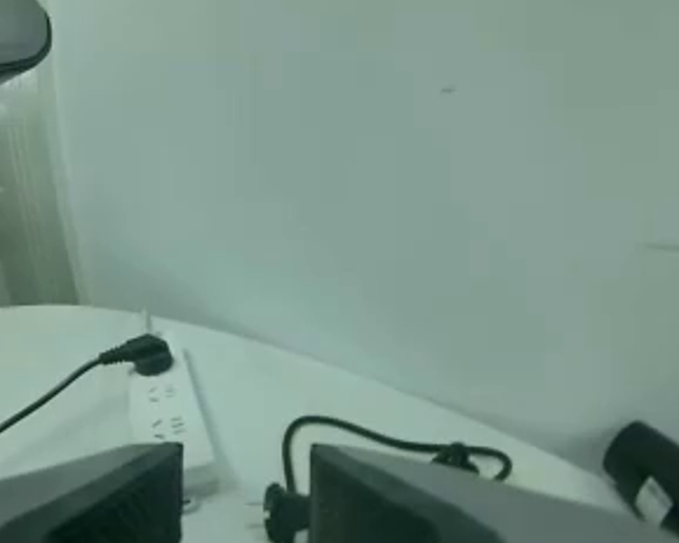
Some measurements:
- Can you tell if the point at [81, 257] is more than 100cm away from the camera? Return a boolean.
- False
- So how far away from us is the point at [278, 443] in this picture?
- 25.5cm.
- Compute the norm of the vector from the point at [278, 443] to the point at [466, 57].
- 30.5cm.
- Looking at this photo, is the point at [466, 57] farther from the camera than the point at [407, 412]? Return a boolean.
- False
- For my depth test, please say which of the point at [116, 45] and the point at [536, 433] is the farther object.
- The point at [116, 45].
